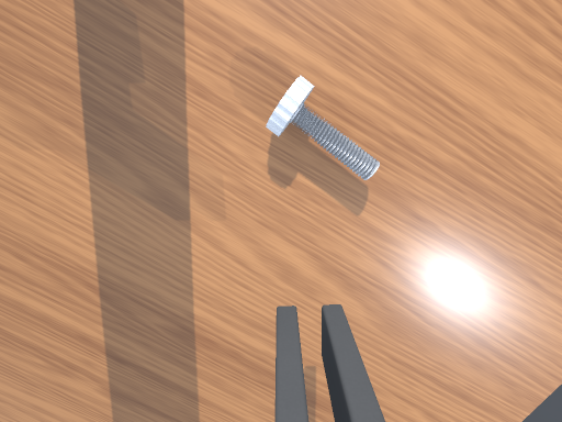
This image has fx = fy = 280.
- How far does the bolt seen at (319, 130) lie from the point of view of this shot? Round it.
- 14 cm
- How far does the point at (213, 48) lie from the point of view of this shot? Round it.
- 15 cm
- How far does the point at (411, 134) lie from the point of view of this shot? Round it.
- 15 cm
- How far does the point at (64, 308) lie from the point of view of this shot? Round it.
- 19 cm
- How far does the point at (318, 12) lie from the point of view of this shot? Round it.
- 14 cm
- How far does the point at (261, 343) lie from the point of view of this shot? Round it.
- 19 cm
